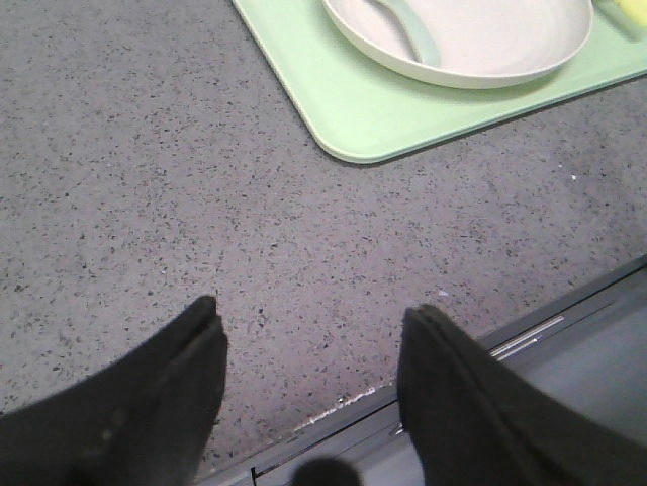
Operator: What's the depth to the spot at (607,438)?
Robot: 0.069 meters
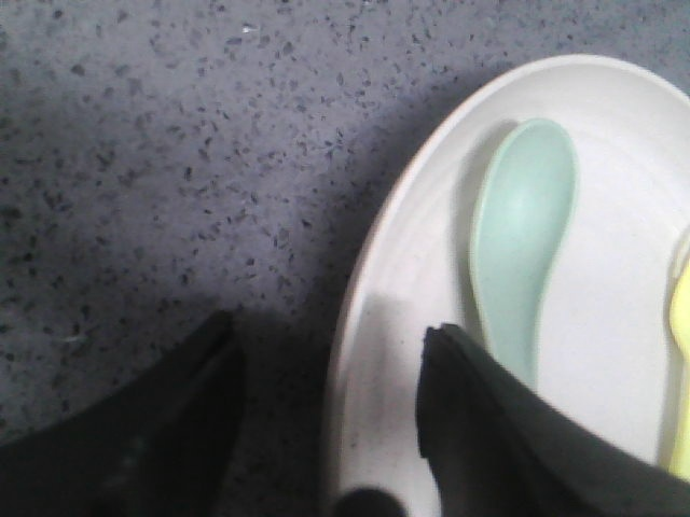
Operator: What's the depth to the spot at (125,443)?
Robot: 0.070 meters
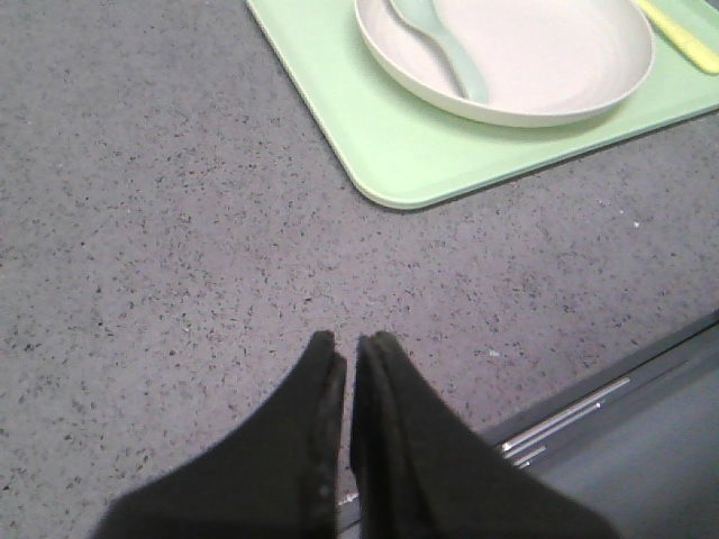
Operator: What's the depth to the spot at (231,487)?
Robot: 0.062 meters
